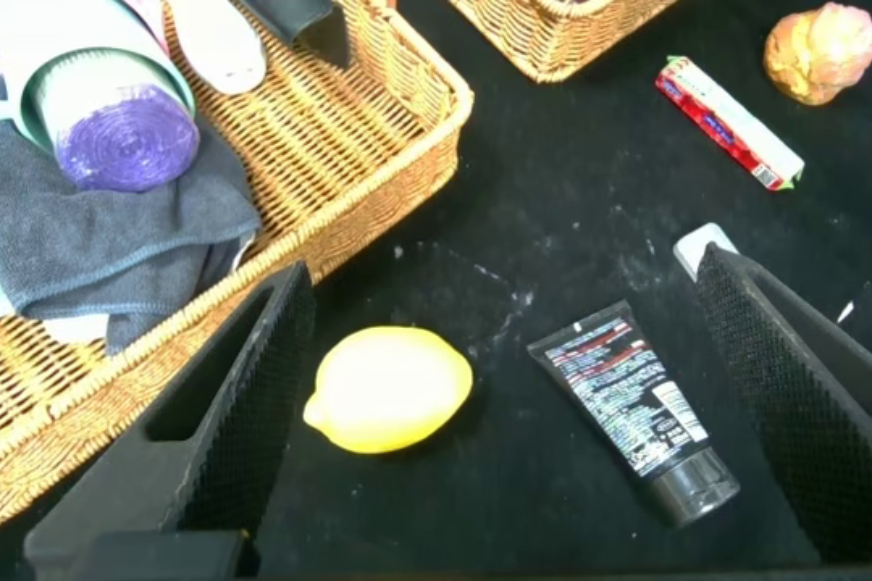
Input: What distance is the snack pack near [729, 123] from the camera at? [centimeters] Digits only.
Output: 39.4
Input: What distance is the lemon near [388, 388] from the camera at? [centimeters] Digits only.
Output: 25.9
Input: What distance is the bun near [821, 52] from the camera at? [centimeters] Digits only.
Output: 39.9
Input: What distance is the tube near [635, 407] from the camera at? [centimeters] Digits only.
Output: 29.6
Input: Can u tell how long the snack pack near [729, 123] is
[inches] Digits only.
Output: 5.2
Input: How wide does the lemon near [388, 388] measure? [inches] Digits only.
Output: 2.7
